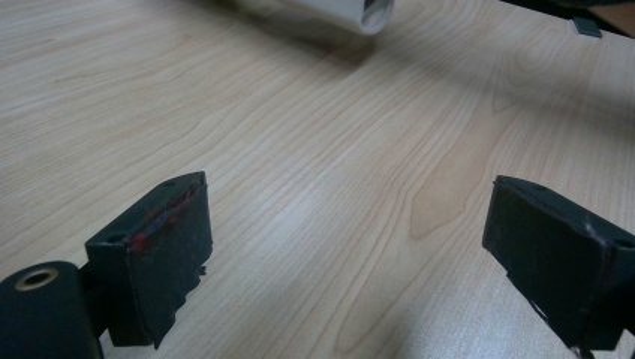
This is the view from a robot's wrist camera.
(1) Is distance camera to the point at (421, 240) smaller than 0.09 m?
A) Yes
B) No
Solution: B
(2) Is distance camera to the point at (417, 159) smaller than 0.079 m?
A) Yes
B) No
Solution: B
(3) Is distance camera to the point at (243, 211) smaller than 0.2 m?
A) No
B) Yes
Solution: B
